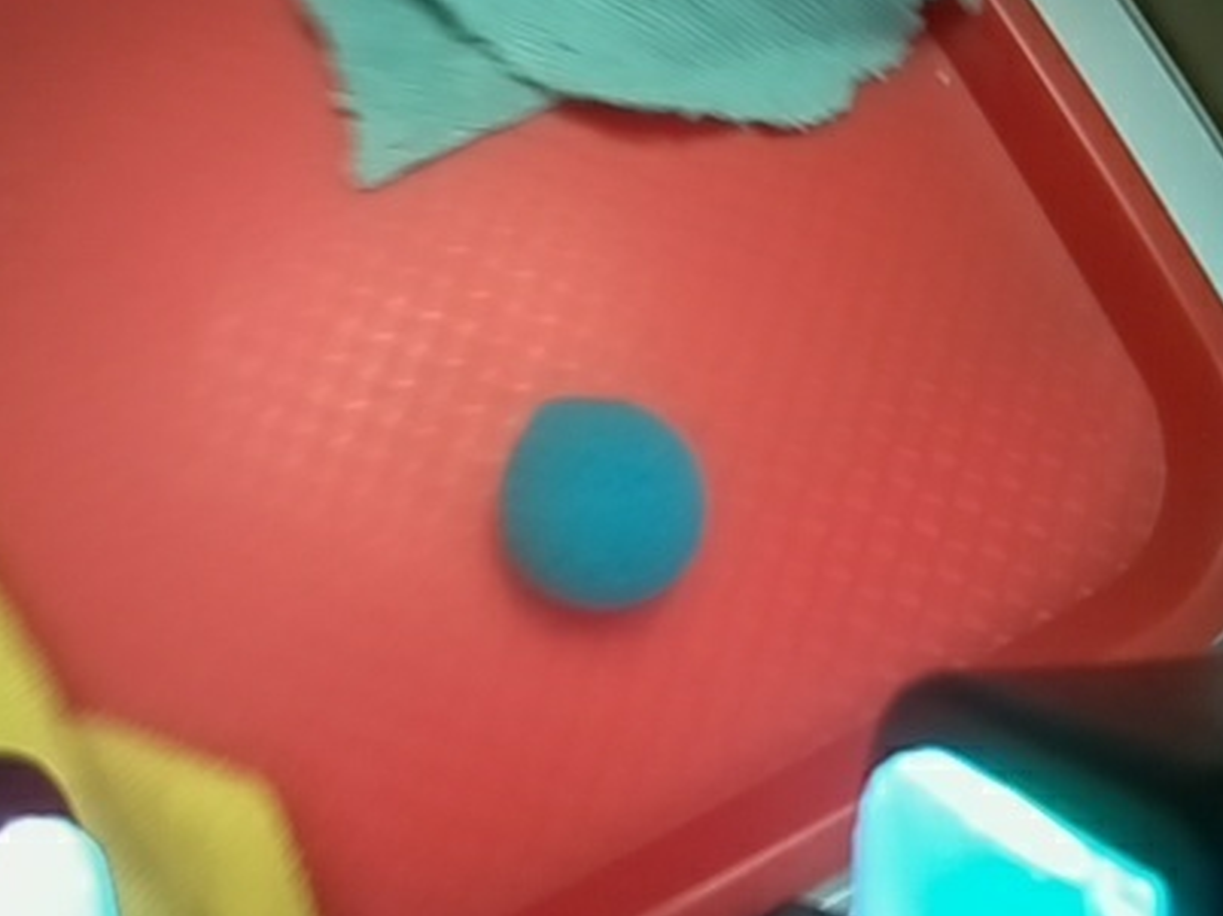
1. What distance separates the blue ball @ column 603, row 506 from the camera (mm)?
approx. 182 mm
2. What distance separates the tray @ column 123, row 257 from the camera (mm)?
approx. 223 mm
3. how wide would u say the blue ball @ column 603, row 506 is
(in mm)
approx. 38 mm
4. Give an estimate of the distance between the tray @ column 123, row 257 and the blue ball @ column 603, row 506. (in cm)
approx. 12.2 cm
